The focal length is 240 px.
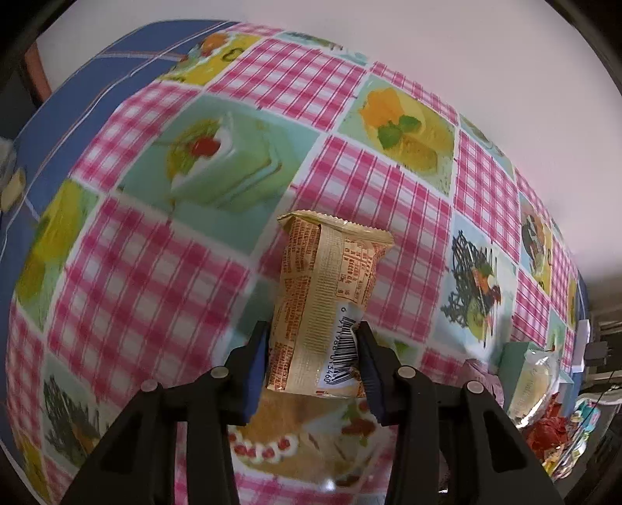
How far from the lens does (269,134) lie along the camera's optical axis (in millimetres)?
157

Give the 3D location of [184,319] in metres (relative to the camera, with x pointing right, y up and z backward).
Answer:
(-0.071, -0.030, -0.118)

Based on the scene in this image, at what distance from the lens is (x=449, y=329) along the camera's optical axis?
0.155 meters

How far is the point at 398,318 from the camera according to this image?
14.7 centimetres

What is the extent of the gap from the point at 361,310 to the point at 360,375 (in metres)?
0.030

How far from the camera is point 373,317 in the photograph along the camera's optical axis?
5.65 inches

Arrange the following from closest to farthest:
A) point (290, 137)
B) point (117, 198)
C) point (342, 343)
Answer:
point (342, 343), point (117, 198), point (290, 137)

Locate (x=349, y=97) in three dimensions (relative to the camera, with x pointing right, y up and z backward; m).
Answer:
(0.037, 0.160, -0.182)

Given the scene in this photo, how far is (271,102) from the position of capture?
0.165 m

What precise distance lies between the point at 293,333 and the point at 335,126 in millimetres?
165

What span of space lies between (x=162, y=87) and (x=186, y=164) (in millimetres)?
119

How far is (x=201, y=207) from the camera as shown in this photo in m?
0.135

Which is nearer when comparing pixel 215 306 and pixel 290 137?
pixel 215 306

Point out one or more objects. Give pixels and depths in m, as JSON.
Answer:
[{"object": "tan snack packet", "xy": [322, 303], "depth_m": 0.100}]

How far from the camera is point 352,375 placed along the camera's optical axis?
9.9cm

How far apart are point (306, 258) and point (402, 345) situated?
0.303ft

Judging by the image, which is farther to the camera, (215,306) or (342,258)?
(215,306)

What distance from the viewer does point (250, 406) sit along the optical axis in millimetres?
71
